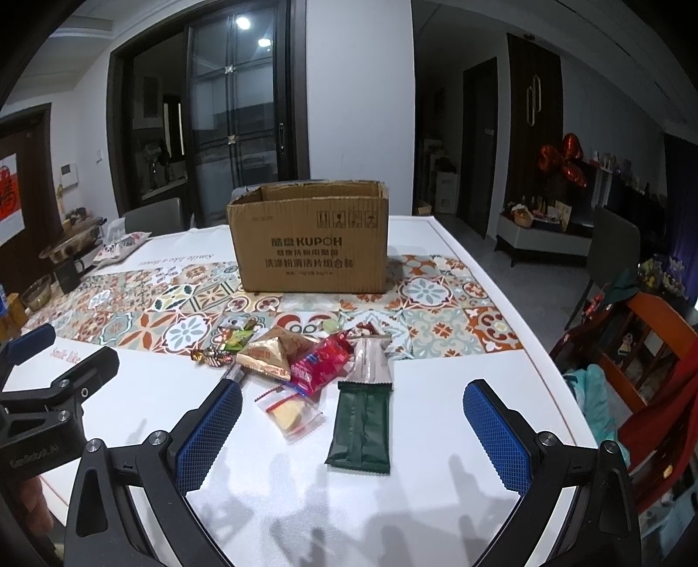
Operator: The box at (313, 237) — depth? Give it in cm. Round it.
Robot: It's 36 centimeters away.
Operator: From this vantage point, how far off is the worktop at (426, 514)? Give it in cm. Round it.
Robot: Roughly 15 centimeters.
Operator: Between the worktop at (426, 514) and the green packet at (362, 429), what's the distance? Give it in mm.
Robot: Roughly 95 millimeters in a straight line.
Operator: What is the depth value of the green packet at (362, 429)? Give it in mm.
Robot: Depth: 214 millimeters.
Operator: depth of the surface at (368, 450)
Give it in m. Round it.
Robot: Approximately 0.20 meters.
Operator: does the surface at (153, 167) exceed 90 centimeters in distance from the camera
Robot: Yes.
